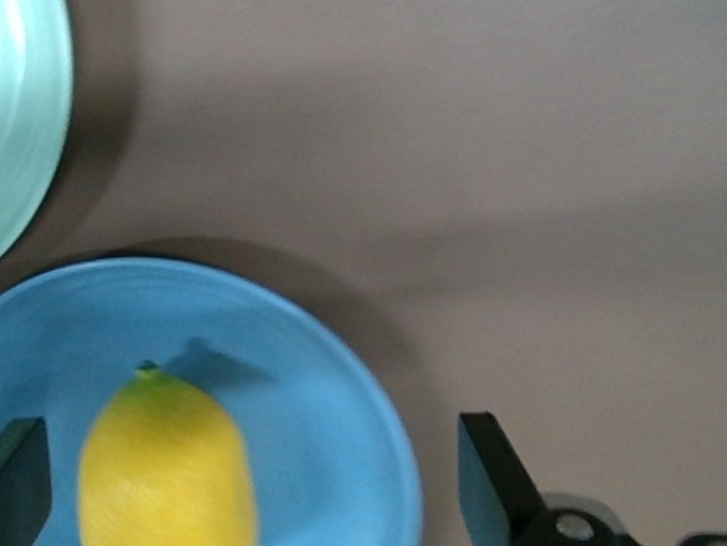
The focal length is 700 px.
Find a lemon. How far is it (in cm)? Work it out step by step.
Location: (170, 492)
Endpoints: (78, 482), (252, 482)
Size in the image = 252 − 78 = 174 px
Physical size ≈ 5.9 cm
Distance from the camera = focal length × physical size / size in the image = 700 × 5.9 / 174 = 23.7 cm
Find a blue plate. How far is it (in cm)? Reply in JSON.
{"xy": [342, 429], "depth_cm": 25.7}
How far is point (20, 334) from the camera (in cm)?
26.3
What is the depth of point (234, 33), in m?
0.24
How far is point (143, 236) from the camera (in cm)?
26.3
